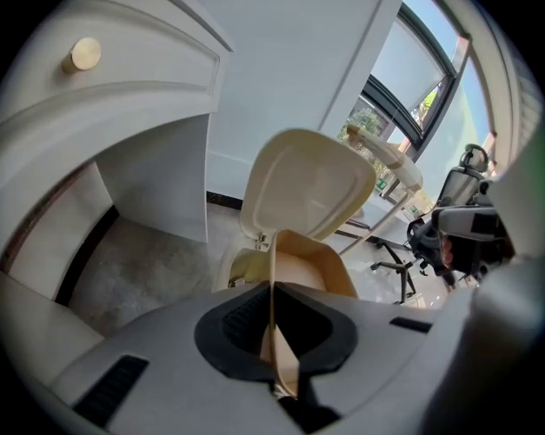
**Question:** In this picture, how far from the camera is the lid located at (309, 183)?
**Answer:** Approx. 182 millimeters

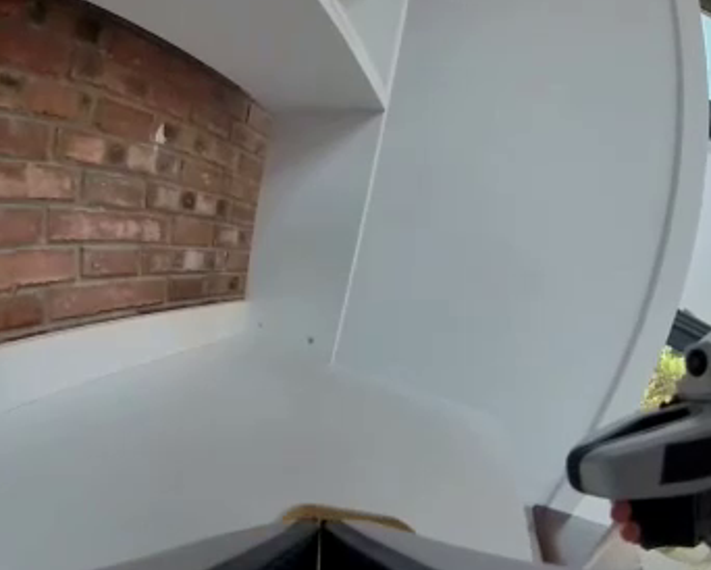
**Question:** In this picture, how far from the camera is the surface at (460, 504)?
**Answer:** Approx. 302 millimeters

